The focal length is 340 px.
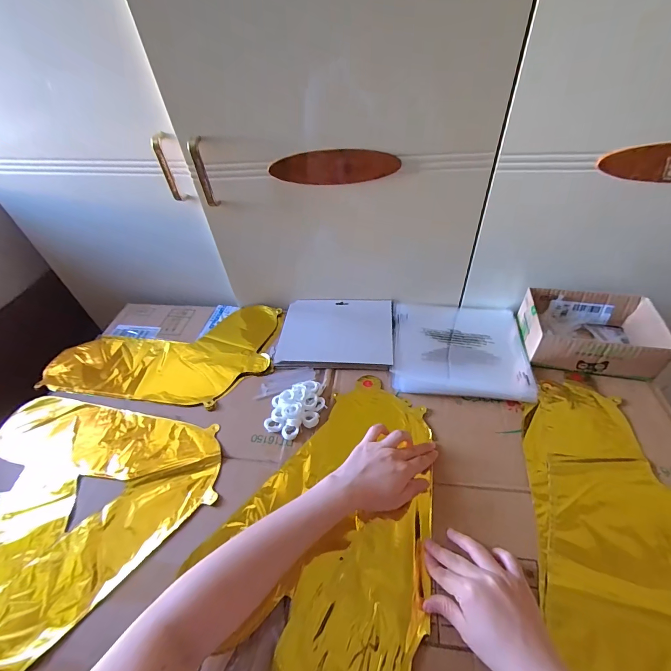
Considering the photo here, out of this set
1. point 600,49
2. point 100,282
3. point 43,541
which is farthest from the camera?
point 100,282

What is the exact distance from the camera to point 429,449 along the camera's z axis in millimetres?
474

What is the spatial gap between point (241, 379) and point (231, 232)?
0.285 meters

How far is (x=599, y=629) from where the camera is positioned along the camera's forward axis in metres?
0.343

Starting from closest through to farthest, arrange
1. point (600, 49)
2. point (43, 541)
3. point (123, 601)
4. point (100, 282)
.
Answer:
point (123, 601) → point (43, 541) → point (600, 49) → point (100, 282)

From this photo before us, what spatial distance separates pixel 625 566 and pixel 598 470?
10.6 centimetres

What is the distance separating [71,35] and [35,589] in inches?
55.27

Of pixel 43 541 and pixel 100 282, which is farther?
pixel 100 282

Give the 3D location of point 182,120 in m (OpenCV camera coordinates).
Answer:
(-0.235, -0.329, 0.528)

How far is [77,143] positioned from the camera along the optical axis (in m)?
1.118

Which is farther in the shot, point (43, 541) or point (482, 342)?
point (482, 342)

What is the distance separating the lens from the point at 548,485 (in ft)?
1.439

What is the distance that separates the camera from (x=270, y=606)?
378 mm

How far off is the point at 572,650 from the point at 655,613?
97 mm

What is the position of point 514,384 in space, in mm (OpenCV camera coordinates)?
(276, 76, 531)

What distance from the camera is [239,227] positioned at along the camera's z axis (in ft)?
2.196

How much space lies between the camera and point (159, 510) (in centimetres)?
44.4

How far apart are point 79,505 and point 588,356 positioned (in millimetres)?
760

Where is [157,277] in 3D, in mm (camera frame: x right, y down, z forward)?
(-573, -185, 1109)

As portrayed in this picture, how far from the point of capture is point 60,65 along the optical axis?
1010mm

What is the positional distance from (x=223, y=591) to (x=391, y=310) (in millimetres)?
503

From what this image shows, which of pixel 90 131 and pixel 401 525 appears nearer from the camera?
pixel 401 525

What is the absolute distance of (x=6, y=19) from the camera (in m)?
0.868
